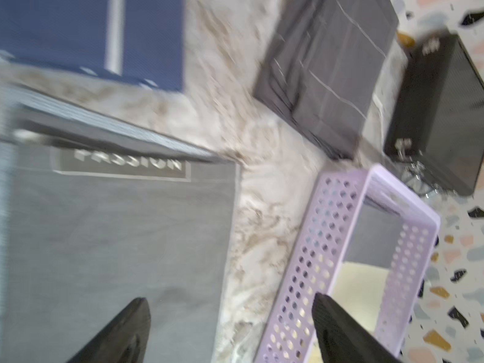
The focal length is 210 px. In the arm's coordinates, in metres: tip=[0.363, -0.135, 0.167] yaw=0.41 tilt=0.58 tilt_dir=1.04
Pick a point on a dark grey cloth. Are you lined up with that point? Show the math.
Dark grey cloth: at (333, 37)
Spot straight below the gripper: (169, 217)
Gap right in the image ≈ 0.239 m
Gap up in the image ≈ 0.221 m
Image right, in the arm's axes = (cos(yaw), sin(yaw)) = (cos(0.41), sin(0.41)) = (0.917, 0.399)
Image up, in the arm's axes = (-sin(yaw), cos(yaw)) = (-0.399, 0.917)
Move = gap right × image right + gap up × image up = 0.239 × (0.917, 0.399) + 0.221 × (-0.399, 0.917) = (0.131, 0.298) m
Goal = tip + move = (0.363, -0.135) + (0.131, 0.298) = (0.494, 0.163) m
Distance to move = √(0.131² + 0.298²) = 0.326 m
Lined up (within 0.02 m)? 0.326 ≥ 0.02, so no
